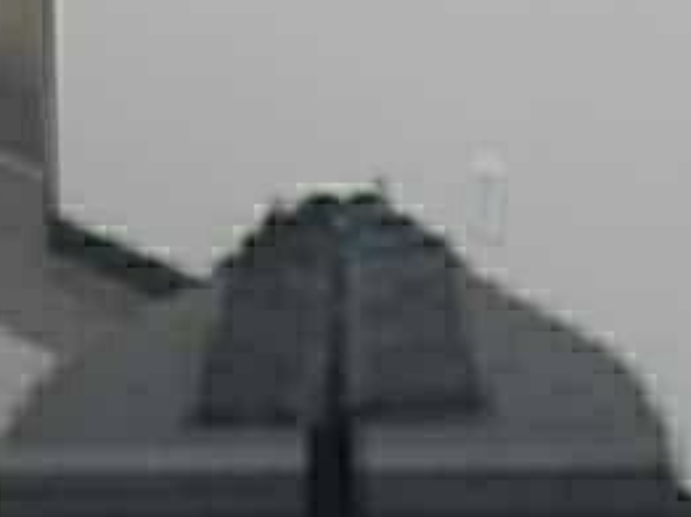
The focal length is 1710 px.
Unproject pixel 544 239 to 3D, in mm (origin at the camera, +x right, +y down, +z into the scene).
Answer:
(259, -24, 2251)

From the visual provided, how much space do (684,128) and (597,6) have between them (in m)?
0.19

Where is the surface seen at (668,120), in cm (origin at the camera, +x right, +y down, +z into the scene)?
(39.1, -16.7, 207.1)

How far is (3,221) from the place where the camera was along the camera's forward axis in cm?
316.2

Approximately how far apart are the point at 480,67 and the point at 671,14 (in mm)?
313

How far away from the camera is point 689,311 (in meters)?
2.11

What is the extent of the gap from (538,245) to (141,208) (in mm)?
834

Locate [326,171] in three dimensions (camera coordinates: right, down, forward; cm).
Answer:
(-2.7, -12.6, 247.4)

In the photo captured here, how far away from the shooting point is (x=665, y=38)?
6.713ft

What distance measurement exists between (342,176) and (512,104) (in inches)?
12.50

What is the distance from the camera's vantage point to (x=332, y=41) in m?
2.44

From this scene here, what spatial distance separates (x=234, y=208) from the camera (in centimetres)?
265.7

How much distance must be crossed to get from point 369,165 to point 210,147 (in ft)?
1.27

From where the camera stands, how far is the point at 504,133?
7.348 feet

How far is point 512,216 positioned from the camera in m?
2.26

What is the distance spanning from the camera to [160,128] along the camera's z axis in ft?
9.08

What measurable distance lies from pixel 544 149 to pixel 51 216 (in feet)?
3.65

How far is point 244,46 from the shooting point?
2576mm
